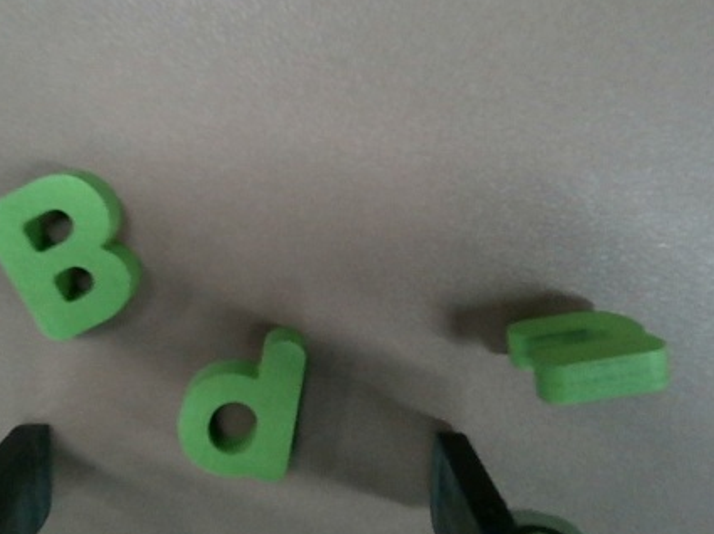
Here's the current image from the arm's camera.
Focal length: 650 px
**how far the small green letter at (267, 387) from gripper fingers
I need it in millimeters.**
Around 40 millimeters

